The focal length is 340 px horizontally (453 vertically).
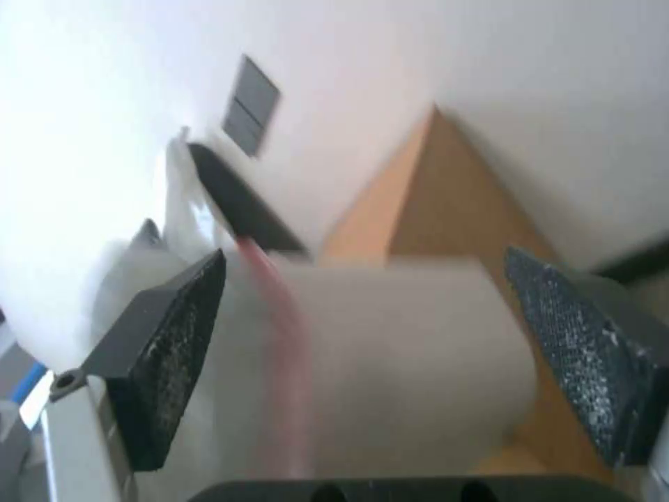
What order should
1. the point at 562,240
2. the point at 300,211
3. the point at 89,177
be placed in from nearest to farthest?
the point at 562,240 → the point at 300,211 → the point at 89,177

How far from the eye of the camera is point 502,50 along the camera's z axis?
1.538ft

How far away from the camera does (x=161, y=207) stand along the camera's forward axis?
2.784ft

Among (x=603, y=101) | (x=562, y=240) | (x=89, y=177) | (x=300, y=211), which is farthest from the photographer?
(x=89, y=177)

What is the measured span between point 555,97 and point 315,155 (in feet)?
1.42

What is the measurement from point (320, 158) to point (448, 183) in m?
0.32

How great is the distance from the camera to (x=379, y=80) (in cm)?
56.6

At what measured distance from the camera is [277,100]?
681mm

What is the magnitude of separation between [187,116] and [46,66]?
0.45 meters

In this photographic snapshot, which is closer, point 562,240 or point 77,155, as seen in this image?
point 562,240

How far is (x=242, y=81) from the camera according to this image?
27.48 inches

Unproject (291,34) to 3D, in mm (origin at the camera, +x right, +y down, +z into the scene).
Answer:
(-75, -281, 583)

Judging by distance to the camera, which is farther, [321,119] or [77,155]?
[77,155]

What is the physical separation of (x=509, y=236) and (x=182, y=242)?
728 millimetres

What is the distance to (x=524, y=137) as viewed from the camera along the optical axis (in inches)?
20.73

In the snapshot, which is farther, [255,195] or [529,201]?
[255,195]

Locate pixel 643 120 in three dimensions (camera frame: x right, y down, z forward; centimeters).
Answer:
(42.3, -13.3, 45.4)

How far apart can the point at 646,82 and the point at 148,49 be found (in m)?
0.89

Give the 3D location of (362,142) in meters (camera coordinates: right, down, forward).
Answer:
(0.054, -0.156, 0.652)

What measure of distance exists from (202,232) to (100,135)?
475mm

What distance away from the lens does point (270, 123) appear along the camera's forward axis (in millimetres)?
724

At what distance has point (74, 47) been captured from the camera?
0.82 metres

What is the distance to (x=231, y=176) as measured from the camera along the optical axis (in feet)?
2.84
